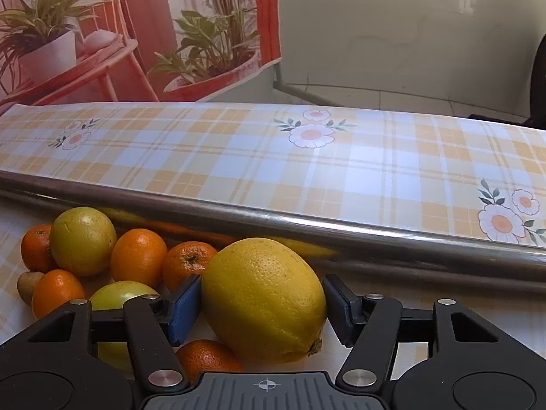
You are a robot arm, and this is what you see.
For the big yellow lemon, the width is 47 millimeters.
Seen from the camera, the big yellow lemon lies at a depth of 112 millimeters.
